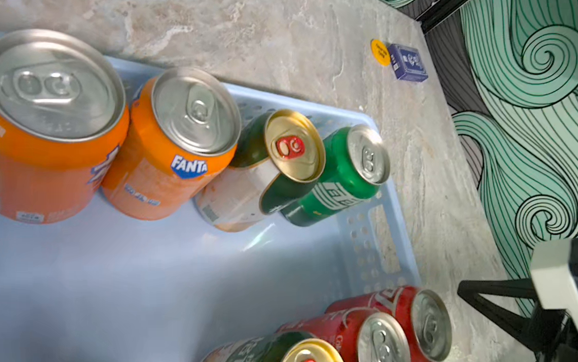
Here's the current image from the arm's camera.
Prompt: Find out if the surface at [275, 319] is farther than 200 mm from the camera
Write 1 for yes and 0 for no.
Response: 1

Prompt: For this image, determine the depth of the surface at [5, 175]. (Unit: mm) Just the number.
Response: 185

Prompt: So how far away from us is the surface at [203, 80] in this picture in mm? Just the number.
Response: 221

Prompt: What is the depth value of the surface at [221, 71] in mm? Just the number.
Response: 390

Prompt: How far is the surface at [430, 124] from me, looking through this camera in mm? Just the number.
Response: 651

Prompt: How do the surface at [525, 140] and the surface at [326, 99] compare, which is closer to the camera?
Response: surface at [326, 99]

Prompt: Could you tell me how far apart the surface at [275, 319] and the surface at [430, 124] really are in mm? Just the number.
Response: 492

